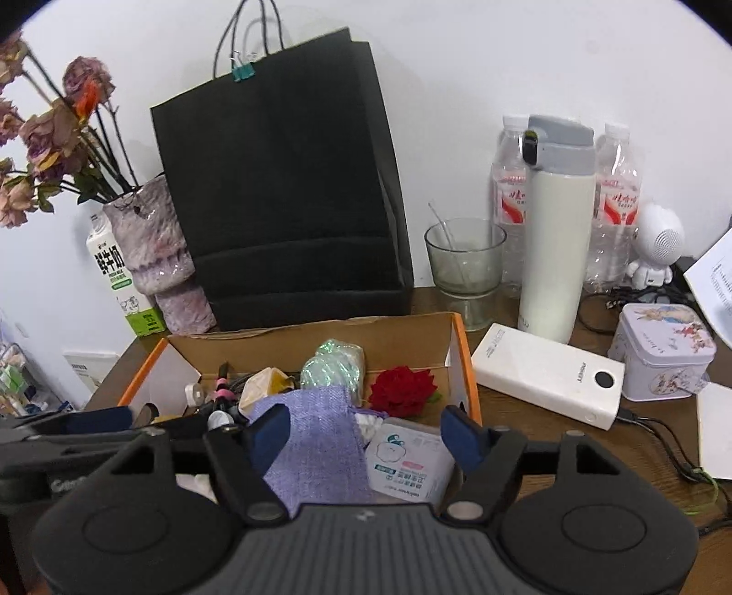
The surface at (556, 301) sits 0.289 m from the camera.
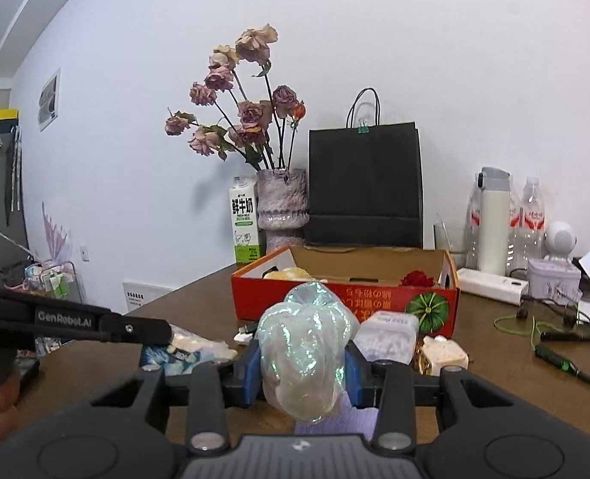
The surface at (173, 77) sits 0.987 m from the camera.
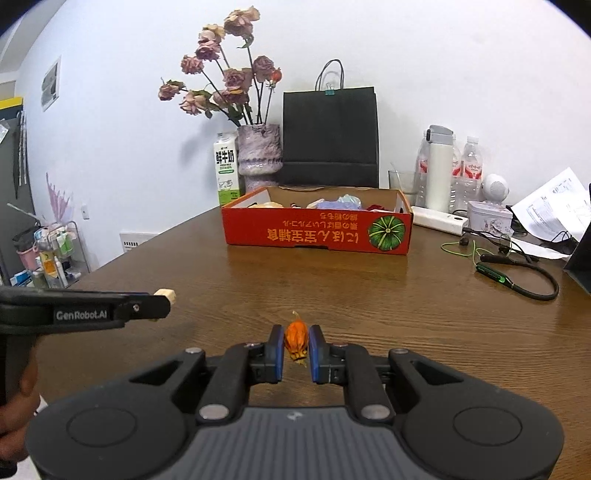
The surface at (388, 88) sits 0.621 m from the camera.
